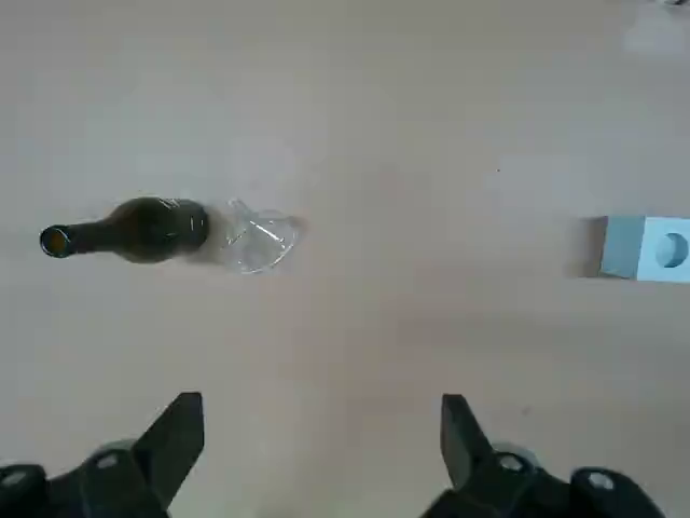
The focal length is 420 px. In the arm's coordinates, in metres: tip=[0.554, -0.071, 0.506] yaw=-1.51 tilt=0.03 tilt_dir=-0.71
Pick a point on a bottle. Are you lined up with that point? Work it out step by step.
Bottle: at (127, 229)
Where the gripper would land: (339, 264)
Error right in the picture ≈ -0.232 m
Error up in the picture ≈ 0.060 m
Picture right, in the arm's axes = (cos(yaw), sin(yaw)) = (cos(-1.51), sin(-1.51)) = (0.061, -0.998)
Picture up, in the arm's axes = (-sin(yaw), cos(yaw)) = (0.998, 0.061)
Move = error right × picture right + error up × picture up = -0.232 × (0.061, -0.998) + 0.060 × (0.998, 0.061) = (0.046, 0.235) m
Target = tip + move = (0.554, -0.071) + (0.046, 0.235) = (0.600, 0.164) m
Distance to move = √(0.046² + 0.235²) = 0.239 m
Lined up (within 0.02 m)? 0.239 ≥ 0.02, so no
